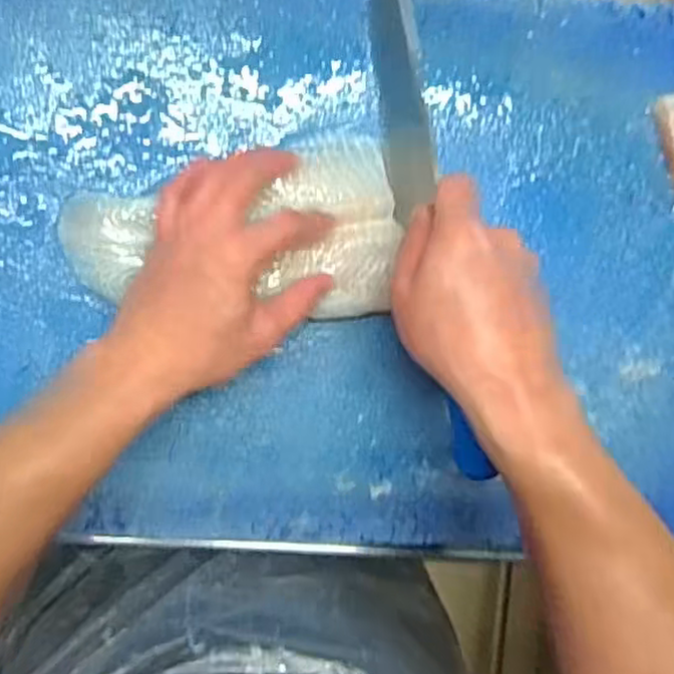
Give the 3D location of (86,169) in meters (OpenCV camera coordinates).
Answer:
(-0.162, -0.109, 0.422)

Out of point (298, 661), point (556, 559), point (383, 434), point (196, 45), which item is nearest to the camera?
point (556, 559)

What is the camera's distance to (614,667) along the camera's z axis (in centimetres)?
33.9

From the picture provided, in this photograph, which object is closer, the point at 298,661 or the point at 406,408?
the point at 298,661

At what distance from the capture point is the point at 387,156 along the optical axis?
1.493 ft

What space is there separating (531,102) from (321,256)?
0.18 metres

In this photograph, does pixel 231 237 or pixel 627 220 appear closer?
pixel 231 237

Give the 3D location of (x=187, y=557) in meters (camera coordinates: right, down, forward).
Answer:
(-0.106, 0.148, 0.488)

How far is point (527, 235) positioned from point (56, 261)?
314 mm

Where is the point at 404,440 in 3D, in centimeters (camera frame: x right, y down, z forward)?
(4.1, 6.5, 47.7)

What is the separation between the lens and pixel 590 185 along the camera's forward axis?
19.44 inches

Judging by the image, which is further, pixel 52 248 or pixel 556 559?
pixel 52 248

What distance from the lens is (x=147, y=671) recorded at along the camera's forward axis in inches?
14.59

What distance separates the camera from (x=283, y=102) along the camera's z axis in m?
0.44

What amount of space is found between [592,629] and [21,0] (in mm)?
463

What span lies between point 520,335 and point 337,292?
125mm

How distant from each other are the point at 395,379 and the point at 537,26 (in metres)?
0.26

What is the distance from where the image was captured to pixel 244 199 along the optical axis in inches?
15.39

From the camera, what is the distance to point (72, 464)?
346 millimetres

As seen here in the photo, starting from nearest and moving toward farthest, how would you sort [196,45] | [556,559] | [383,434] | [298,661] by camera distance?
[556,559] → [298,661] → [196,45] → [383,434]

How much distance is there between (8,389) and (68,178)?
0.14m

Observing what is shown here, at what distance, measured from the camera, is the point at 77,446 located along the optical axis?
34.7 cm

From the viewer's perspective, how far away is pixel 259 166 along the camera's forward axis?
1.325 ft
